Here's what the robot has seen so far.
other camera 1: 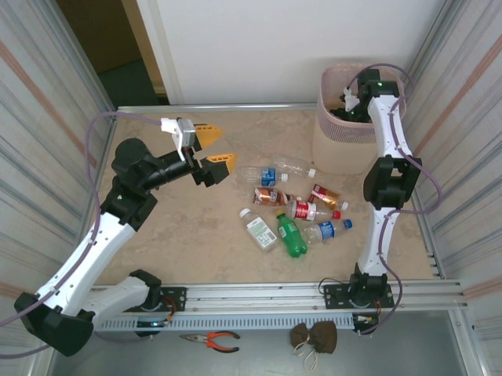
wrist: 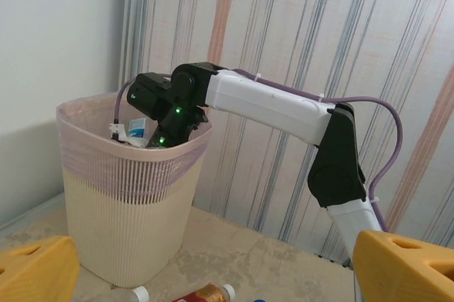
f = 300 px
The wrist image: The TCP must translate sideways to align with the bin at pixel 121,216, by 0.148 m to the left.
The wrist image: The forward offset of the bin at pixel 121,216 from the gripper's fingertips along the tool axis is 0.314 m.
